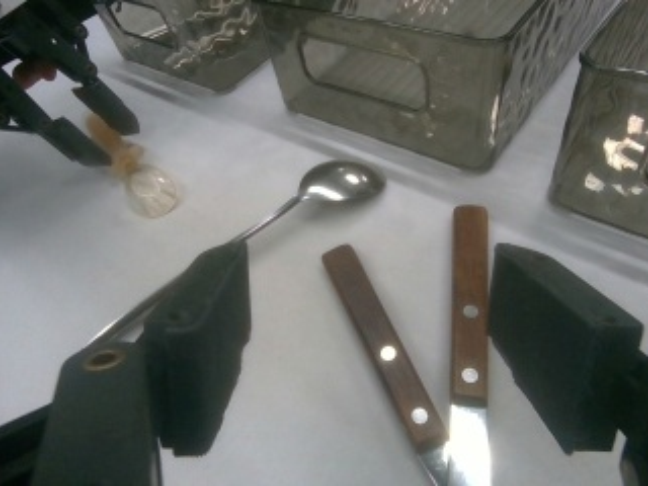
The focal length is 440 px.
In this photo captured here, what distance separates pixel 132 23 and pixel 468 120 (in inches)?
11.26

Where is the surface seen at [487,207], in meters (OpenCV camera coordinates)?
(0.083, -0.018, 0.224)

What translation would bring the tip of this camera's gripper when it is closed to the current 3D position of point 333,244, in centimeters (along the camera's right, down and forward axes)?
(-0.5, -0.6, 11.5)

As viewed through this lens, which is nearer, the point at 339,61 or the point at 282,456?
the point at 282,456

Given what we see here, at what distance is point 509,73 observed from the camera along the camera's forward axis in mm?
198

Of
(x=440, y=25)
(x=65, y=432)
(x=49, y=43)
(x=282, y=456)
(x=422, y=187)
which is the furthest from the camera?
(x=440, y=25)

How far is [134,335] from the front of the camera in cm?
21.2

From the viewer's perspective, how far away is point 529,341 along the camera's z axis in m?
0.083

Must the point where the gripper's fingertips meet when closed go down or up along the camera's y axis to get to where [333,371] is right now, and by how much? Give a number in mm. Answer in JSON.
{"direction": "down", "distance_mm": 47}

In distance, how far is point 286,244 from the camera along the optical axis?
0.764ft

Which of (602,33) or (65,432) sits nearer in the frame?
(65,432)

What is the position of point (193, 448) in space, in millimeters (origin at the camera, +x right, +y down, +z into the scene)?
(-21, 33, 70)

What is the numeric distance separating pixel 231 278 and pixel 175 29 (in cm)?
29.1

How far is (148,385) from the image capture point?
6.3 cm

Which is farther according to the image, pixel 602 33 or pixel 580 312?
pixel 602 33

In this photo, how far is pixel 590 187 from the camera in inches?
7.65

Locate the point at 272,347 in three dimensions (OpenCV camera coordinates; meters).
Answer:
(-0.023, 0.046, 0.196)

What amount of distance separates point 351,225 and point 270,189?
0.194 feet

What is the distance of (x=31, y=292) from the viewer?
0.245 meters

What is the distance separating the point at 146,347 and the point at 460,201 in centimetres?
19.4

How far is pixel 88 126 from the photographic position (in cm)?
32.3

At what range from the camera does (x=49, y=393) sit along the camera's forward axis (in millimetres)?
202

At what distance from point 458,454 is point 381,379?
39 mm

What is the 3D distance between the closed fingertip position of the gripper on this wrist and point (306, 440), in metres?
0.091

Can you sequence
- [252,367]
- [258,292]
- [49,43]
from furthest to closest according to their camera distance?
[49,43] → [258,292] → [252,367]

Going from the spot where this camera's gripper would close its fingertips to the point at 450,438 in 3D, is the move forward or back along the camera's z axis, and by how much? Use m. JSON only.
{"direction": "forward", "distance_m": 0.043}

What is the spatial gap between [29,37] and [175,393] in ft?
0.906
